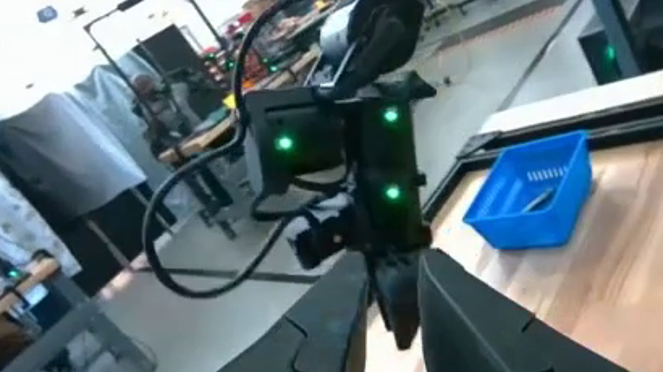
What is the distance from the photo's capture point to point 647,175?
567 millimetres

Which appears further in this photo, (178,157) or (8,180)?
(8,180)

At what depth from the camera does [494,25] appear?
15.895 ft

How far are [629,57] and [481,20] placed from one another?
3.653m

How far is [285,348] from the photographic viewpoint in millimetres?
65

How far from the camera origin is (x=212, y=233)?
4.574 metres

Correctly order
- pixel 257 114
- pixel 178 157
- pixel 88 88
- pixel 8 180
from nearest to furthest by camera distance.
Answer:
pixel 257 114, pixel 178 157, pixel 8 180, pixel 88 88

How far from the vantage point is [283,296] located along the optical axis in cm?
282.6

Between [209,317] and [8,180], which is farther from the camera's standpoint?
[8,180]

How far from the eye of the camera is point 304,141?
37.2cm

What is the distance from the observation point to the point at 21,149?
4.207 meters

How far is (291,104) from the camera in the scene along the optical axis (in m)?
0.378

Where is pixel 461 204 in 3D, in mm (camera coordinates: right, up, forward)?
(187, -27, 749)

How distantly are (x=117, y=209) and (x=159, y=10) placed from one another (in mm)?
1805

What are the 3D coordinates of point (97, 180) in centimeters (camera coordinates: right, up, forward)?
(-195.9, 4.7, 445.0)

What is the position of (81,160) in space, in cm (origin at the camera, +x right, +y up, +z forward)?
(-206.0, 20.7, 437.9)

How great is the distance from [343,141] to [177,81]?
367.5 centimetres

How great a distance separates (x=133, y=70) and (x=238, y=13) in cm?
121.6

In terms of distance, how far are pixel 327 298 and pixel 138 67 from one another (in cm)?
453.8

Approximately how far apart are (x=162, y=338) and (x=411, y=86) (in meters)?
3.270

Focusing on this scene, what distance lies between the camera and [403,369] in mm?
537

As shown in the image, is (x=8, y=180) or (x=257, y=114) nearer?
(x=257, y=114)

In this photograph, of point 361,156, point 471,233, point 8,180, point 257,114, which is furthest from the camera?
point 8,180
